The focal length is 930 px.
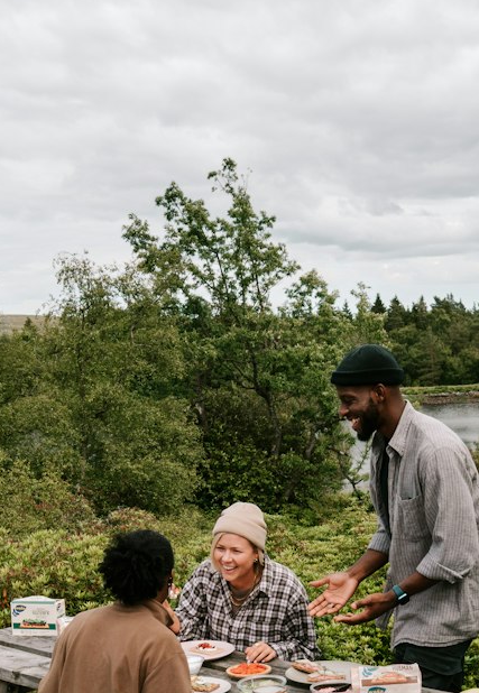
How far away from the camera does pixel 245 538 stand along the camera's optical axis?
14.1ft

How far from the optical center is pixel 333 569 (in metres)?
10.0

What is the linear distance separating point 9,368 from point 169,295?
19.6ft

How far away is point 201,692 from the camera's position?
149 inches

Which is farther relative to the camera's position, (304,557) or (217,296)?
(217,296)

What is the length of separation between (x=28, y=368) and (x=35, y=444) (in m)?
2.52

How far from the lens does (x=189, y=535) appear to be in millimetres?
14004

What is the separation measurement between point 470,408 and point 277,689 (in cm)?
6581

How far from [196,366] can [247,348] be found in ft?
4.82

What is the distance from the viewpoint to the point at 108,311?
20.8 metres

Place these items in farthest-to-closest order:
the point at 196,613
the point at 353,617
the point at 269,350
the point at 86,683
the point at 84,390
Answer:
the point at 269,350 > the point at 84,390 > the point at 196,613 > the point at 353,617 > the point at 86,683

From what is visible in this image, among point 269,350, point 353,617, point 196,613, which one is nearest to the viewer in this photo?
point 353,617

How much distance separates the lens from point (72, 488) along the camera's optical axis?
16.7m

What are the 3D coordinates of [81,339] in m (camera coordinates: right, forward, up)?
(-3.23, 19.87, 0.09)

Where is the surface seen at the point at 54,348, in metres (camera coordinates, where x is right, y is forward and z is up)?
(-3.79, 19.93, -0.10)

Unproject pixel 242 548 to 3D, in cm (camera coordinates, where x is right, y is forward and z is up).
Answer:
(2, 431, -96)

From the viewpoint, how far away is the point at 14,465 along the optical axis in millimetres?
15522

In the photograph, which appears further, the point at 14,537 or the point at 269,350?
the point at 269,350

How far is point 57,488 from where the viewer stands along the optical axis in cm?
1347

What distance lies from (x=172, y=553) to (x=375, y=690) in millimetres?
910

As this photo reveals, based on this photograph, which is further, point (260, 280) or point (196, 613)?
point (260, 280)

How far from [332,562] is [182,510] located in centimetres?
904

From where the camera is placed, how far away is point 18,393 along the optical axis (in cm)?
2038
